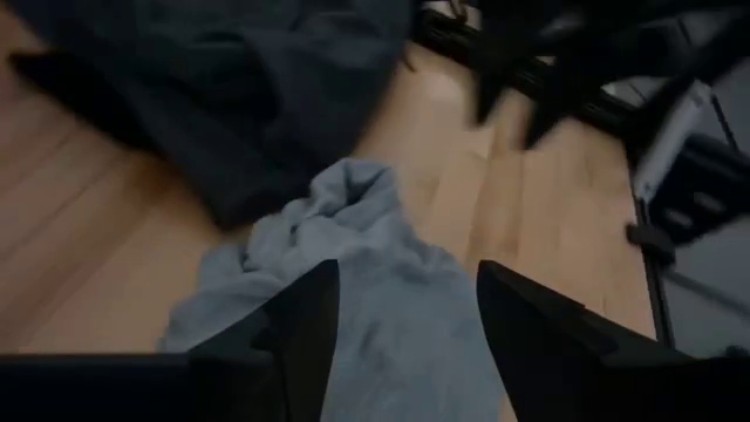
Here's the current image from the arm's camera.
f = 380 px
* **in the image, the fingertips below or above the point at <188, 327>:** Above.
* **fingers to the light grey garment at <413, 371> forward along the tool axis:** 10.7 cm.
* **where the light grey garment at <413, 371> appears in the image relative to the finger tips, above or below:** Below.
